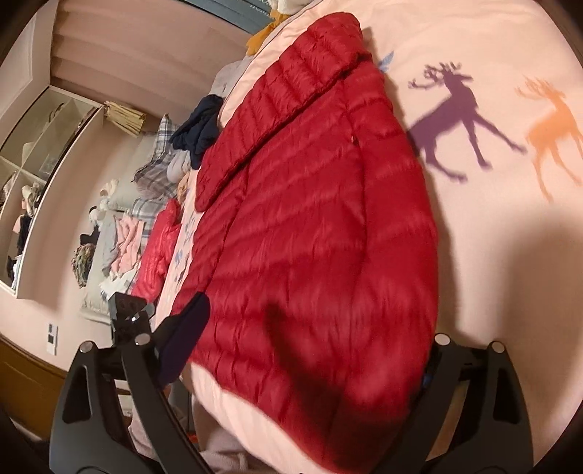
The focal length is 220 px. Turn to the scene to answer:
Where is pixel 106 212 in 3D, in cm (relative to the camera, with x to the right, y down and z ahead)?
(-133.7, -13.6, 120.3)

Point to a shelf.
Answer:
(29, 164)

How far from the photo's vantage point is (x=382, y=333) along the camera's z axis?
80mm

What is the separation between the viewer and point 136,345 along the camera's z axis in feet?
0.21

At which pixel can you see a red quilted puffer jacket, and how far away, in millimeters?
(310, 201), 154 millimeters

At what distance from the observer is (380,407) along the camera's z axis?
0.06 meters

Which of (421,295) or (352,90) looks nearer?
(421,295)

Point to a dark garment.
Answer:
(200, 128)

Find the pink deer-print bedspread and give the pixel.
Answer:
(492, 255)

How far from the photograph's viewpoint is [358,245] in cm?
11.2

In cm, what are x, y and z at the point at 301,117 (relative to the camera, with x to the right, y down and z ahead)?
(1.0, -11.6, 20.9)

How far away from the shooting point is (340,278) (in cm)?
10.8

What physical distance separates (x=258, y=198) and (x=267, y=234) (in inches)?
2.34

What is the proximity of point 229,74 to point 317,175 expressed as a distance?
143.1cm

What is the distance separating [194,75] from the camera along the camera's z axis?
119.0 cm

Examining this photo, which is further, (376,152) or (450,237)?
(376,152)

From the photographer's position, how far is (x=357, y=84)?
0.15m

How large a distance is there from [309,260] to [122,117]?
2015 millimetres

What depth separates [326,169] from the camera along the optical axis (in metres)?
0.15

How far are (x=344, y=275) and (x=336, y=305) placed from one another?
0.01m

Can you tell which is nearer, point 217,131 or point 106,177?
point 217,131
